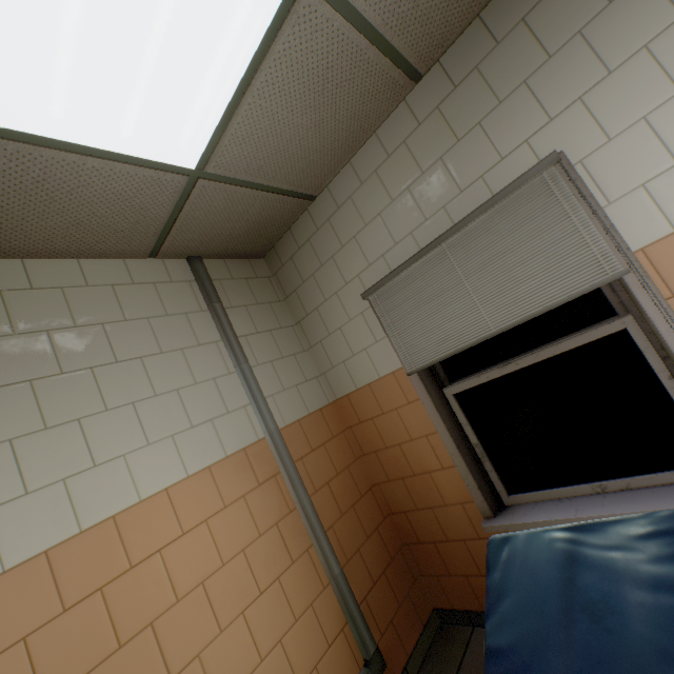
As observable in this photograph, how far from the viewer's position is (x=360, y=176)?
235 cm

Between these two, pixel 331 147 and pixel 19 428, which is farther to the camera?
pixel 331 147

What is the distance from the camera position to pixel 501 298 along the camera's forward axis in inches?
73.2

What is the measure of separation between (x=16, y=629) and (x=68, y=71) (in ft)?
6.71

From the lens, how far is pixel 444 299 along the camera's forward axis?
206cm

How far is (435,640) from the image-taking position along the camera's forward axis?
2.44 metres

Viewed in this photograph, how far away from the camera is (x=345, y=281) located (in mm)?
2584

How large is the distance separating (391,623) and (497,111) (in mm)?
3244

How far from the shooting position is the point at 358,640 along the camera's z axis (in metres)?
2.08

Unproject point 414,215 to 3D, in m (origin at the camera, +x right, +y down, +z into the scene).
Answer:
(0.50, -0.78, 2.16)

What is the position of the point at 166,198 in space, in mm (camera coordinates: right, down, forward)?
(-961, -782, 1903)

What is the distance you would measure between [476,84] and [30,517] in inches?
117

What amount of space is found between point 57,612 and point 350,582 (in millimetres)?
1597

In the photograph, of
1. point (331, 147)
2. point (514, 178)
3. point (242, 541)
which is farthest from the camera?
point (331, 147)

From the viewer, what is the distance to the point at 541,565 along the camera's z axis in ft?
4.18

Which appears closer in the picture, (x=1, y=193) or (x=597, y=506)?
(x=1, y=193)

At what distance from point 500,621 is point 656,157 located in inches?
77.7

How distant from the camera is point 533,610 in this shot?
1.16 meters

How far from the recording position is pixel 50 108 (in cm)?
125

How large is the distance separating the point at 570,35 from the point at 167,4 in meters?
1.72

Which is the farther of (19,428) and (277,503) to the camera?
(277,503)

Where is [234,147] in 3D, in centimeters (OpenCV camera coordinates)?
(-55, -101, 180)

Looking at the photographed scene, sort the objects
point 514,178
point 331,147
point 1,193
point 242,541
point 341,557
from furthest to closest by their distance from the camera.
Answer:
1. point 341,557
2. point 331,147
3. point 242,541
4. point 514,178
5. point 1,193
